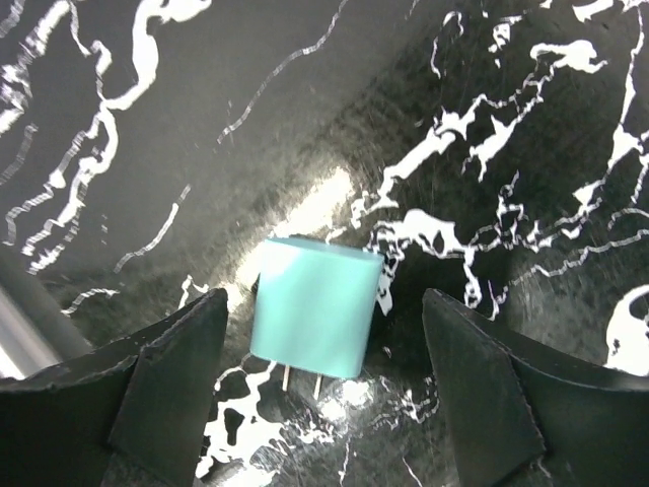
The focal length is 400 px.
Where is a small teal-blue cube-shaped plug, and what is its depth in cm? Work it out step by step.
Pixel: (316, 293)
Endpoints: (255, 306), (369, 325)
Span in pixels = sqrt((369 - 255)^2 + (325 - 306)^2) = 116 px
Real span ≈ 4.0 cm
Distance from the camera = focal length * real span / span in pixels = 400 * 4.0 / 116 = 13.8 cm
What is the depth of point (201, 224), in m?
0.169
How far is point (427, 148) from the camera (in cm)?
14.8
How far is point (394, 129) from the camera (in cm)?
14.9
